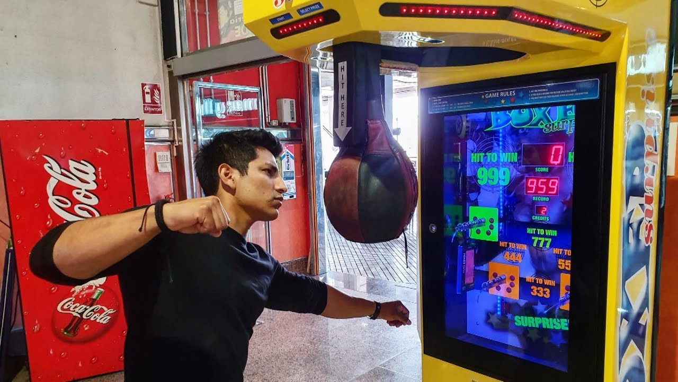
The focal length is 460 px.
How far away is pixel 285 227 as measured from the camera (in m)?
5.33

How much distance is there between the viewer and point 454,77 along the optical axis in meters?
1.81

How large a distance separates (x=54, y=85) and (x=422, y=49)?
124 inches

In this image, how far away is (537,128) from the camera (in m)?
1.69

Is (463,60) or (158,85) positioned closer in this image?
(463,60)

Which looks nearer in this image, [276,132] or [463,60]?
[463,60]

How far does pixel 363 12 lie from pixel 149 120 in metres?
3.52

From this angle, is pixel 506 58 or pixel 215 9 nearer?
pixel 506 58

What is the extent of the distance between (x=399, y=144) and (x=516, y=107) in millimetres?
639

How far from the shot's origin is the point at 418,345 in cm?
346

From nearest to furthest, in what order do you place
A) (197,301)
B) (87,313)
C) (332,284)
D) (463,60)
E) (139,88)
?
(197,301)
(463,60)
(87,313)
(139,88)
(332,284)

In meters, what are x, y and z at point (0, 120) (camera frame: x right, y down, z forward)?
(-2.10, -0.43, 2.83)

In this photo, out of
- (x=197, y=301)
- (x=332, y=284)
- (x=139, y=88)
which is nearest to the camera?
(x=197, y=301)

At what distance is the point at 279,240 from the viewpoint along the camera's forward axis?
17.4 ft

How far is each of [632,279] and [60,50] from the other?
400 centimetres

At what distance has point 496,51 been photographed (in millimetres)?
1603

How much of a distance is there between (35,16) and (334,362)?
337 cm

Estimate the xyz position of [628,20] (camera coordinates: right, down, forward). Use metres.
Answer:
(0.87, -0.51, 1.37)

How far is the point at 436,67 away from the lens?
1.79 metres

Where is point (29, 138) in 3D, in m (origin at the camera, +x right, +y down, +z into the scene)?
(-1.97, -0.33, 2.91)

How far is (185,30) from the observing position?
4.13 meters

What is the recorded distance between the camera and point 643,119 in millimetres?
1481

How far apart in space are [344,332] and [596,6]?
306cm
